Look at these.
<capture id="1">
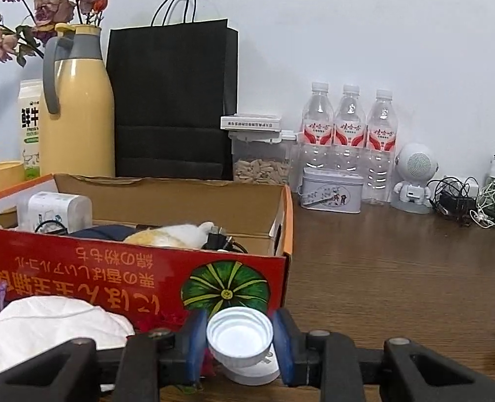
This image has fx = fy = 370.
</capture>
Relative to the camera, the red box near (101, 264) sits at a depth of 236 mm.
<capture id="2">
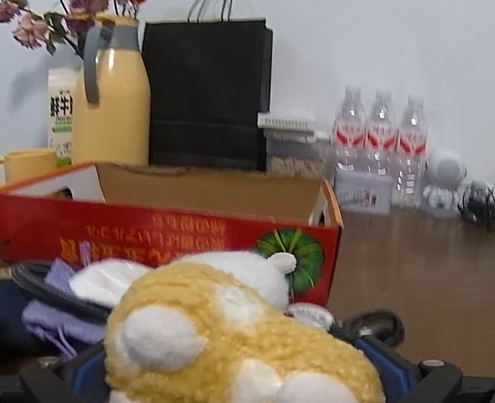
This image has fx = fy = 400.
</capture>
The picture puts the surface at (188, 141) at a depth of 744 mm.
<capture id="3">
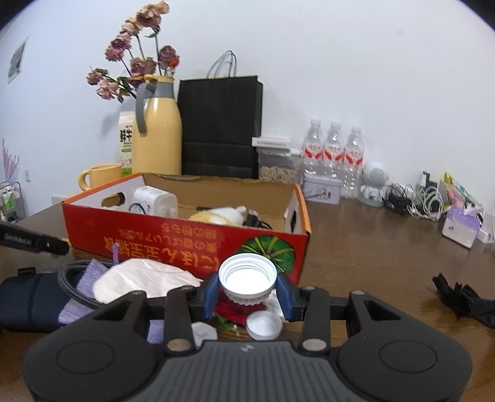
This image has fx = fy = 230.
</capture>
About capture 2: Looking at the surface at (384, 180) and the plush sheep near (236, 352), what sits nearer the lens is the plush sheep near (236, 352).
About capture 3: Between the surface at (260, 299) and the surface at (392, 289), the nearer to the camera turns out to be the surface at (260, 299).
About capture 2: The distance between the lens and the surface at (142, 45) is 739 mm.
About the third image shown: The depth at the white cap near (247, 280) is 144 mm.
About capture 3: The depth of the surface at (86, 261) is 186 mm.
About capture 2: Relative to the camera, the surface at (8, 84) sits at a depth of 924 mm.
